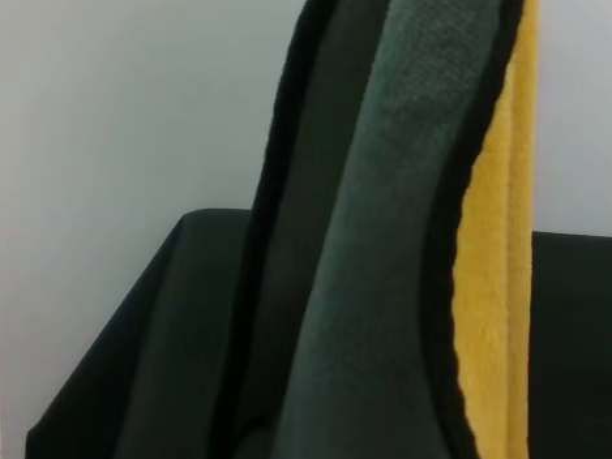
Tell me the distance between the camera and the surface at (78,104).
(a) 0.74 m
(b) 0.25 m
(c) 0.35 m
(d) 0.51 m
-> (a) 0.74 m
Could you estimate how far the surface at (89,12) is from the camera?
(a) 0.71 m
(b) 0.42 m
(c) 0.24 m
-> (a) 0.71 m
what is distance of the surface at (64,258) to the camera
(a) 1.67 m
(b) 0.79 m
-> (b) 0.79 m
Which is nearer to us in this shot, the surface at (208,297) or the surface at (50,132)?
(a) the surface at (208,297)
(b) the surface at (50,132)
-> (a) the surface at (208,297)
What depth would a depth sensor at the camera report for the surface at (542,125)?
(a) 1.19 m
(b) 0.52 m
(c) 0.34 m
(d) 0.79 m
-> (d) 0.79 m
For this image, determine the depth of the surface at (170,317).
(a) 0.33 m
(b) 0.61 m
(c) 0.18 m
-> (b) 0.61 m
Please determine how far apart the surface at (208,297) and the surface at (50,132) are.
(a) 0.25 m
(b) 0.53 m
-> (a) 0.25 m
